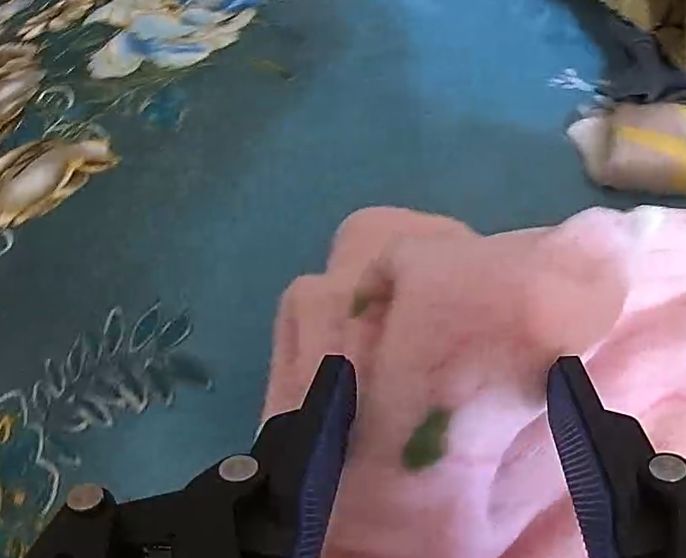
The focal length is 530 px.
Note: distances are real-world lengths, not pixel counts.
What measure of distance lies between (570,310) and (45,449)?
23.1 centimetres

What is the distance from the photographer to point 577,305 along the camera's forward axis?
0.13m

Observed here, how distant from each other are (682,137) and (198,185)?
0.979 ft

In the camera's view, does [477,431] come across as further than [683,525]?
Yes

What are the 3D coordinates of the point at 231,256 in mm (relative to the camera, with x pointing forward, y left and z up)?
(271, 59, 11)

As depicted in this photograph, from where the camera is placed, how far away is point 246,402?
0.733ft

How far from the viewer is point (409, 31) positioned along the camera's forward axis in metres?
0.39

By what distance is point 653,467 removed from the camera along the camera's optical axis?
69 mm

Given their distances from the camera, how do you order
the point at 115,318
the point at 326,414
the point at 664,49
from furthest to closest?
the point at 664,49, the point at 115,318, the point at 326,414

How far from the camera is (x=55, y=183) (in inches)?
12.52

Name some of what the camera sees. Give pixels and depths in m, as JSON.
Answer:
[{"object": "teal floral bedspread", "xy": [280, 127], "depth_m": 0.329}, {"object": "pink fleece garment", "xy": [665, 375], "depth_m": 0.135}]

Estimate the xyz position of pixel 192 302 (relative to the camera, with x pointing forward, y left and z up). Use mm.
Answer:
(256, 76, -12)

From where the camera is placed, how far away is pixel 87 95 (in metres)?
0.37

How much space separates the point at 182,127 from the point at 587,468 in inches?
12.92

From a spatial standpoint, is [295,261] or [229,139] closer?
[295,261]

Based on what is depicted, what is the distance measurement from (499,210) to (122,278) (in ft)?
0.69

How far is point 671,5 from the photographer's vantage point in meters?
0.27

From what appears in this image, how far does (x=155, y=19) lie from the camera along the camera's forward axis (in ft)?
1.43
